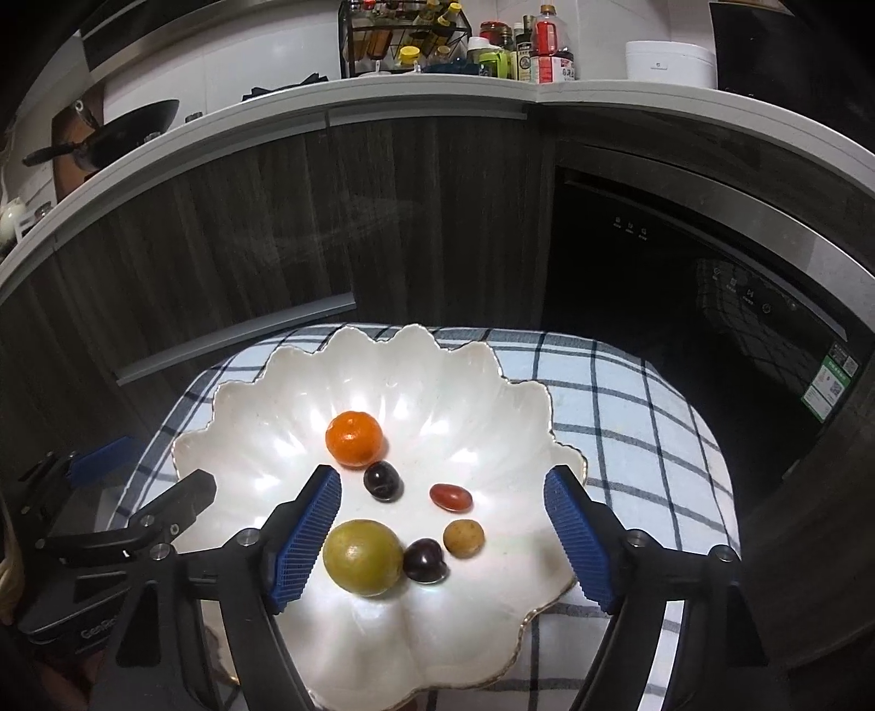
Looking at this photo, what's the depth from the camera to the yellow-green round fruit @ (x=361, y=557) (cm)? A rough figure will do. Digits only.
16

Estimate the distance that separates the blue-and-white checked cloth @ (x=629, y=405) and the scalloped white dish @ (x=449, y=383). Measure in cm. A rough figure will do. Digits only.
18

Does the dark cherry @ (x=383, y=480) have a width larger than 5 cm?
no

